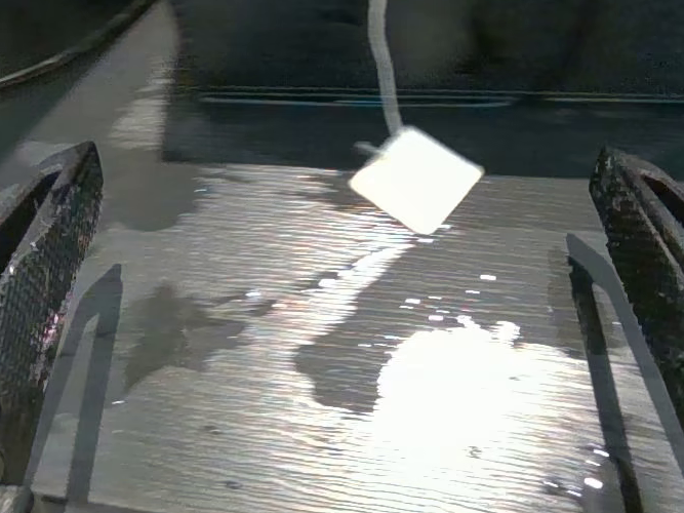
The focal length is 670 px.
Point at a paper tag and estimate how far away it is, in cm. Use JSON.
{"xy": [417, 180], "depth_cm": 14.9}
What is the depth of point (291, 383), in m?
0.134
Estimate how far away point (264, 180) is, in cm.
15.4
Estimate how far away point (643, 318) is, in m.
0.103
